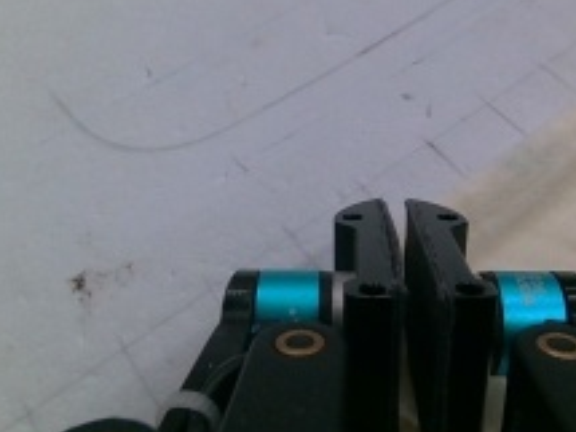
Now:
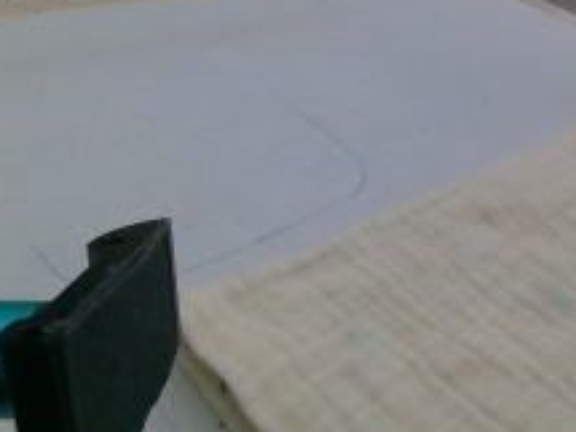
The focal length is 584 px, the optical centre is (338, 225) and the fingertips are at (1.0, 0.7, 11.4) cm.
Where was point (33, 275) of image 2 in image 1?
[54, 134]
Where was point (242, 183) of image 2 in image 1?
out of view
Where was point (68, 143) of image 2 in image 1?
out of view
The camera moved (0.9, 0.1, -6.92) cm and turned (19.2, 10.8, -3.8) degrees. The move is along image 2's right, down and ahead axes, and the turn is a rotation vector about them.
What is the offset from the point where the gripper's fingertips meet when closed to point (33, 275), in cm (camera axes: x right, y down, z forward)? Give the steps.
Match in image 1: (54, 134)
Lens distortion: small
With the camera's turn undone = (54, 134) rotated by (-19.2, -10.8, 3.8) degrees = (-97, 308)
Parallax in x = -97 - 33 = -130 px
Pixels from centre = -97 - 338 = -435 px
Depth = (focal length * move right - pixels from centre * move ahead) / parallax = (584 * 0.9 - (-435) * (-6.92)) / (-130) = (525.6 - 3010.2) / (-130) = -2484.6 / (-130) = 19.1 cm
Right of the camera = (x - centre x) * depth / focal length = (33 - 338) * 19.1 / 584 = -10.0 cm
Down from the camera = (y - centre y) * depth / focal length = (275 - 225) * 19.1 / 584 = 1.6 cm
From the fingertips = (right, down, depth) - fingertips = (-10.0, 1.6, 19.1) - (1.0, 0.7, 11.4) = (-11.0, 0.9, 7.7) cm
Would the fingertips close on that exact spot? no
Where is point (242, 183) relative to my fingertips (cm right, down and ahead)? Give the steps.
Match in image 1: out of view, so can't triangulate
Depth: about 25.1 cm
Right of the camera = (x - centre x) * depth / focal length = (242 - 338) * 25.1 / 584 = -4.1 cm
Down from the camera = (y - centre y) * depth / focal length = (183 - 225) * 25.1 / 584 = -1.8 cm
From the fingertips = (right, down, depth) - fingertips = (-4.1, -1.8, 25.1) - (1.0, 0.7, 11.4) = (-5.1, -2.5, 13.7) cm
Would the fingertips close on that exact spot? no
